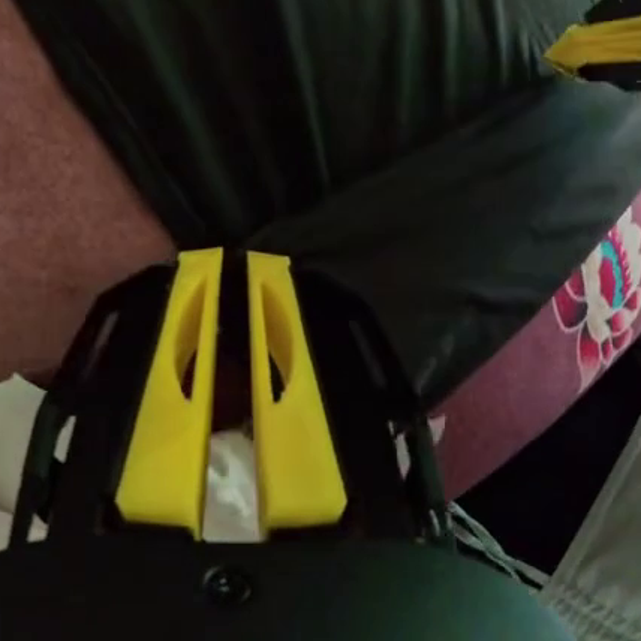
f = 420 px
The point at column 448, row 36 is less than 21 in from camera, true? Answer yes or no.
Yes.
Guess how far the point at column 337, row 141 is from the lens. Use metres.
0.199 m.
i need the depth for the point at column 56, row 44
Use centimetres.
14.6 cm.
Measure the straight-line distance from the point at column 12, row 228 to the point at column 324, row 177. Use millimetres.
153 mm.
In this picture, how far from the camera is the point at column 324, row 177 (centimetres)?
19.9 cm.
